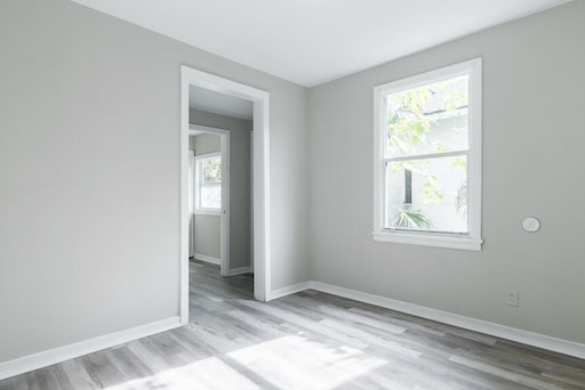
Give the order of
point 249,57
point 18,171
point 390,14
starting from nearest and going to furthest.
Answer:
point 18,171
point 390,14
point 249,57

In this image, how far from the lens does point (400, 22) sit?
298cm

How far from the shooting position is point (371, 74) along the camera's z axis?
3976 millimetres

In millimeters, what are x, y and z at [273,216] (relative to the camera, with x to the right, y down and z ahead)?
(-238, 271, 4199)

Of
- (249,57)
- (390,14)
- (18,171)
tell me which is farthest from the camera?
(249,57)

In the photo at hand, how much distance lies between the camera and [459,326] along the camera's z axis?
3158 millimetres

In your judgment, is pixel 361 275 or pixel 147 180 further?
pixel 361 275

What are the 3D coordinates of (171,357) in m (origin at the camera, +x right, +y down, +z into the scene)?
(-0.93, 1.26, 2.54)

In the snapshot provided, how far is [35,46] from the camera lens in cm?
246

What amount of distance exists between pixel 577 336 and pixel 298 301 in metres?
2.56

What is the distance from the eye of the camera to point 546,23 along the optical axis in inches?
110

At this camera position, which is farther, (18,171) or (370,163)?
(370,163)

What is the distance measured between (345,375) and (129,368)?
1.54m

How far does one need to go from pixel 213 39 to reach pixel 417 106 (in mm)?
2202

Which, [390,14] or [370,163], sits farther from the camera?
[370,163]

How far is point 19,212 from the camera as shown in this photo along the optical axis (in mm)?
2345

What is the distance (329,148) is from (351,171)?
0.47 metres

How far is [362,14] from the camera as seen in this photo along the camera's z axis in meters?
2.86

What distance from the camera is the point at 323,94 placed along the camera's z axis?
448cm

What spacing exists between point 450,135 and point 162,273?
10.1 ft

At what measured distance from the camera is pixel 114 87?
2844mm

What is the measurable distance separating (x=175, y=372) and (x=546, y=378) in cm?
255

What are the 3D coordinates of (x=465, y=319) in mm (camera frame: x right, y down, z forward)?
(1644, 1193, 3157)
